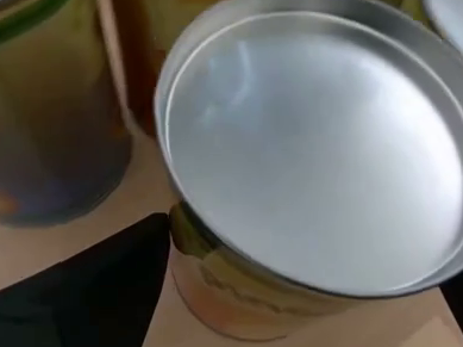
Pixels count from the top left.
Prompt: From the wrist camera's view, if the gripper slides right, is it moving away from or toward the can at (x=6, y=116)?
Response: Away from.

Prompt: To push the can at (x=6, y=116) out of the shot without it ever being centred, should the camera turn right or left?
Response: Right.

